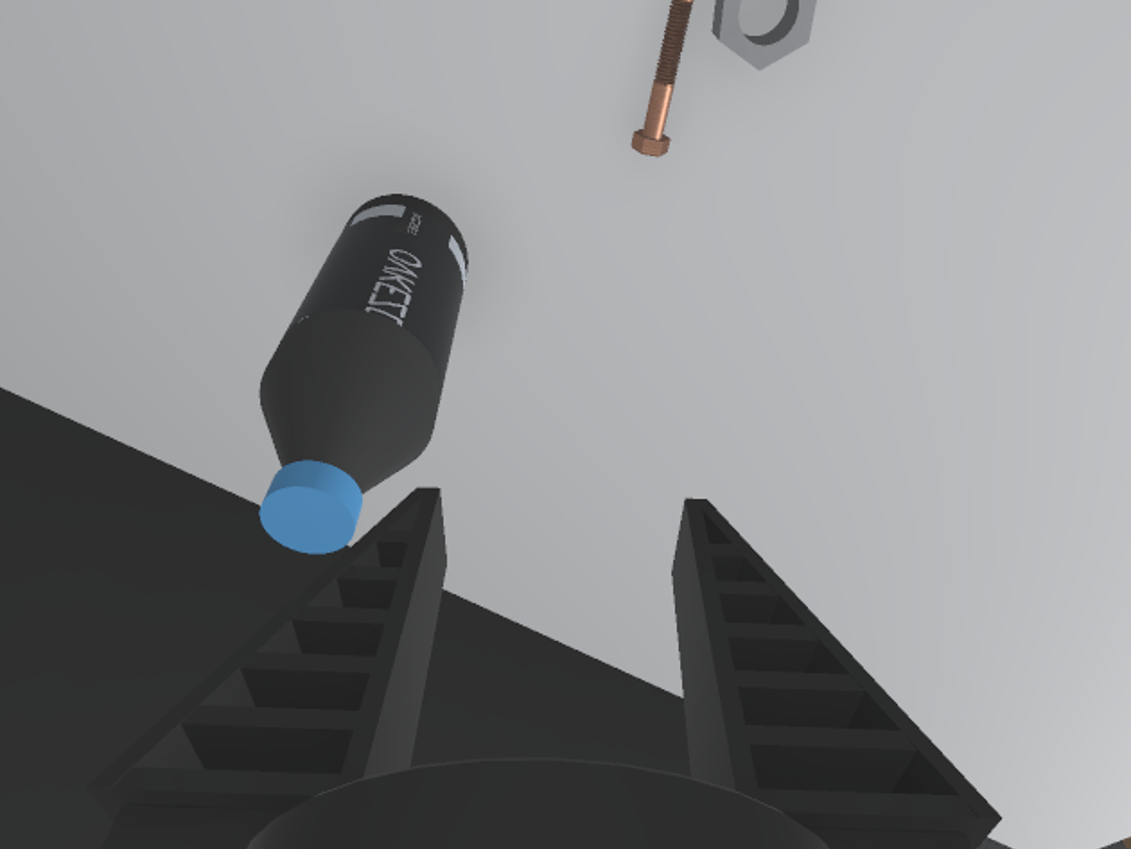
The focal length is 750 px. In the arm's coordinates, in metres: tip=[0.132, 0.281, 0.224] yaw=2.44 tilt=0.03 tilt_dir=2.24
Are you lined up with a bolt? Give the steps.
Bolt: pixel (663, 83)
Going straight down, the gripper lands at: (559, 97)
Gap right in the picture ≈ 0.046 m
Gap up in the picture ≈ 0.010 m
Picture right, in the arm's axes = (cos(yaw), sin(yaw)) = (cos(2.44), sin(2.44)) = (-0.764, 0.645)
Picture up, in the arm's axes = (-sin(yaw), cos(yaw)) = (-0.645, -0.764)
Move = gap right * picture right + gap up * picture up = 0.046 * (-0.764, 0.645) + 0.010 * (-0.645, -0.764) = (-0.042, 0.022) m
Goal = tip + move = (0.132, 0.281) + (-0.042, 0.022) = (0.090, 0.303) m
Distance to move = sqrt((-0.042)^2 + 0.022^2) = 0.047 m
Lined up (within 0.02 m)? 0.047 >= 0.02, so no
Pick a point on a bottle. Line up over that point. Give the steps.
Bottle: pixel (361, 368)
Going straight down, the gripper lands at: (559, 97)
Gap right in the picture ≈ -0.069 m
Gap up in the picture ≈ -0.056 m
Picture right, in the arm's axes = (cos(yaw), sin(yaw)) = (cos(2.44), sin(2.44)) = (-0.764, 0.645)
Picture up, in the arm's axes = (-sin(yaw), cos(yaw)) = (-0.645, -0.764)
Move = gap right * picture right + gap up * picture up = -0.069 * (-0.764, 0.645) + (-0.056) * (-0.645, -0.764) = (0.089, -0.002) m
Goal = tip + move = (0.132, 0.281) + (0.089, -0.002) = (0.221, 0.279) m
Distance to move = sqrt(0.089^2 + (-0.002)^2) = 0.089 m
Lined up before the move (within 0.02 m)? 0.089 >= 0.02, so no
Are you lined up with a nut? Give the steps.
Nut: pixel (769, 42)
Going straight down, the gripper lands at: (559, 97)
Gap right in the picture ≈ 0.090 m
Gap up in the picture ≈ 0.029 m
Picture right, in the arm's axes = (cos(yaw), sin(yaw)) = (cos(2.44), sin(2.44)) = (-0.764, 0.645)
Picture up, in the arm's axes = (-sin(yaw), cos(yaw)) = (-0.645, -0.764)
Move = gap right * picture right + gap up * picture up = 0.090 * (-0.764, 0.645) + 0.029 * (-0.645, -0.764) = (-0.087, 0.036) m
Goal = tip + move = (0.132, 0.281) + (-0.087, 0.036) = (0.045, 0.317) m
Distance to move = sqrt((-0.087)^2 + 0.036^2) = 0.094 m
Lined up (within 0.02 m)? 0.094 >= 0.02, so no
